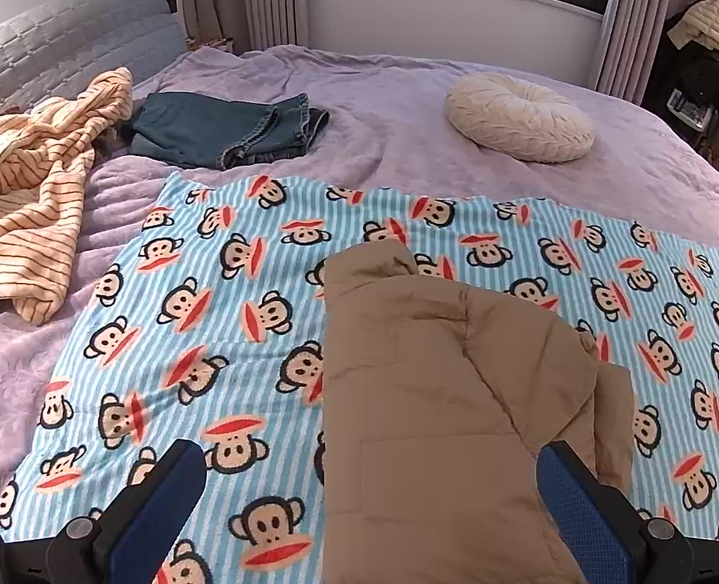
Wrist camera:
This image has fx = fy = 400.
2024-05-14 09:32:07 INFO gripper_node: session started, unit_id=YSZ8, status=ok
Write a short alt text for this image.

A folded tan padded garment lies on a monkey-print blanket on a bed, with two gripper fingers in the foreground.

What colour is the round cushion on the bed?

The round cushion is cream.

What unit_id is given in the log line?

The unit_id in the log line is YSZ8.

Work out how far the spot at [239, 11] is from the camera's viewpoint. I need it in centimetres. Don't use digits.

One hundred fifty-six centimetres

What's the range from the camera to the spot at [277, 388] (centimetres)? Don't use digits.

Forty-four centimetres

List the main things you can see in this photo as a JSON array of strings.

["bed", "monkey-print blanket", "folded tan padded garment", "round cushion", "folded dark green garment", "striped cloth", "curtains", "gripper fingers"]

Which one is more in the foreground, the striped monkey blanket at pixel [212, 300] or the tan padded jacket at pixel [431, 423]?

The tan padded jacket

